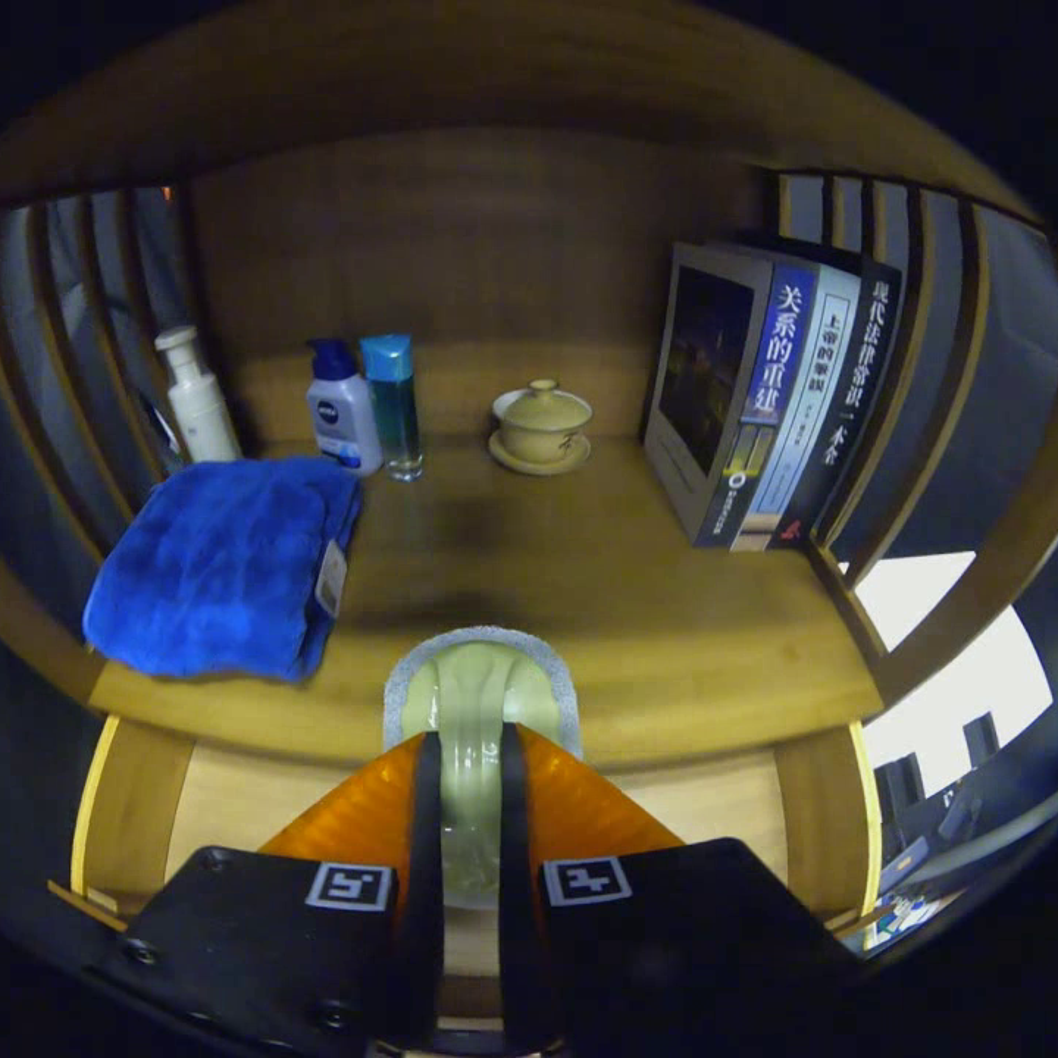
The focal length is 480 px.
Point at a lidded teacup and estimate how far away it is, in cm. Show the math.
Location: (542, 428)
Endpoints: (497, 428), (587, 428)
Size in the image = 587 - 497 = 90 px
Actual size ≈ 7.5 cm
Distance = focal length * actual size / size in the image = 480 * 7.5 / 90 = 40.0 cm
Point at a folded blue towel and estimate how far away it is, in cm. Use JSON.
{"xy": [221, 567], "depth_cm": 26.6}
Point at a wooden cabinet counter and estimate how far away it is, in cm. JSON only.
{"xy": [635, 587], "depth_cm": 31.9}
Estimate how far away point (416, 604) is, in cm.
31.7
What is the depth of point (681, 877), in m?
0.054
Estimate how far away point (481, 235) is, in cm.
32.7
